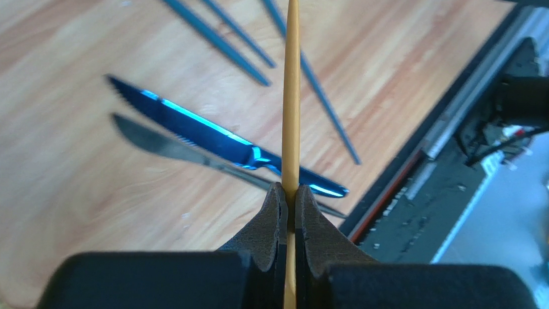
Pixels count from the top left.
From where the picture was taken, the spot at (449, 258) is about 41.7 centimetres away.
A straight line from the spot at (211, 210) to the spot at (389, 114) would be 20.0 centimetres long.
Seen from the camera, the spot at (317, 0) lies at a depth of 26.3 centimetres.
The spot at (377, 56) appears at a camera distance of 30.5 centimetres.
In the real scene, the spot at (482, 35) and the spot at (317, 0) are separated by 25.2 centimetres, point to point.
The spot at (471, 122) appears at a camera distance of 38.6 centimetres.
